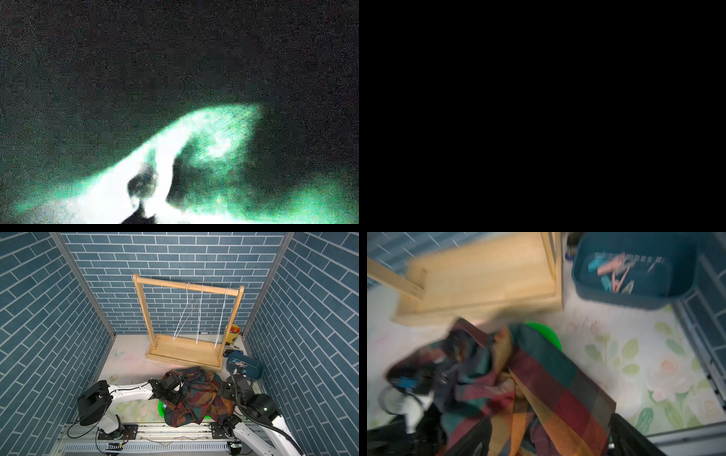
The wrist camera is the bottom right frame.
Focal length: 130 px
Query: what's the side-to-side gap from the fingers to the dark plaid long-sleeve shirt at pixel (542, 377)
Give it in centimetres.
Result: left 1.0 cm
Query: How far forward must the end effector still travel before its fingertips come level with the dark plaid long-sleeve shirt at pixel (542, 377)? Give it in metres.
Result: approx. 0.086 m
